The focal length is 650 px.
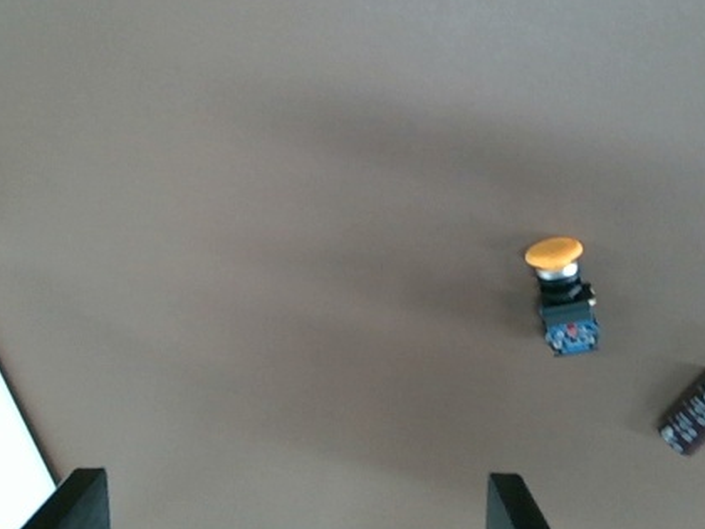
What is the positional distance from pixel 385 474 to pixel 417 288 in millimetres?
178

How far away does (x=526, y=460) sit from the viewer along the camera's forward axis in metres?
0.54

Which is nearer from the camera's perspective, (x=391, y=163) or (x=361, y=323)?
(x=391, y=163)

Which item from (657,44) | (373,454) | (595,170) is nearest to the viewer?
(657,44)

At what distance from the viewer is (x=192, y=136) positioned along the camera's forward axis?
0.49 metres

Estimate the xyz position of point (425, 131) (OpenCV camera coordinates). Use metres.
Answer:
(0.052, -0.094, 0.459)

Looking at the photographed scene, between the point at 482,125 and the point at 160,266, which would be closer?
the point at 482,125

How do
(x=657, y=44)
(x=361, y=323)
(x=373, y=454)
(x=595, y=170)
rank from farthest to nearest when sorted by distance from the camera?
(x=373, y=454)
(x=361, y=323)
(x=595, y=170)
(x=657, y=44)

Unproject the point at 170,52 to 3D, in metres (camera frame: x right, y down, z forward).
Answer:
(-0.134, -0.156, 0.474)

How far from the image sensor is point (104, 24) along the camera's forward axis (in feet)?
1.56

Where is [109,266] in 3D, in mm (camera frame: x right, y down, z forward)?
(-205, 1, 547)

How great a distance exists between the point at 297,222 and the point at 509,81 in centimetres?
18.5

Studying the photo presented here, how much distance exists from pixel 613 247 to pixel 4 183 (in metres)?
0.49

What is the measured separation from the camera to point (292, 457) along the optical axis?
0.58m

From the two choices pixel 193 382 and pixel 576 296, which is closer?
pixel 576 296

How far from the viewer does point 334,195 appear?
1.599 feet

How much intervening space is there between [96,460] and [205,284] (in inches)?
9.15

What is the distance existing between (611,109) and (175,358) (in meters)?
0.40

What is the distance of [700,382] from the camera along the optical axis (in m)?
0.48

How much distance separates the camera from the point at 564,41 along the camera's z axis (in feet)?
1.38

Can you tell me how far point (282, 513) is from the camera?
1.977ft

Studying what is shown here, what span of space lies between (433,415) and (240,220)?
223 millimetres

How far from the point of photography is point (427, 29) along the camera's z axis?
0.43 metres
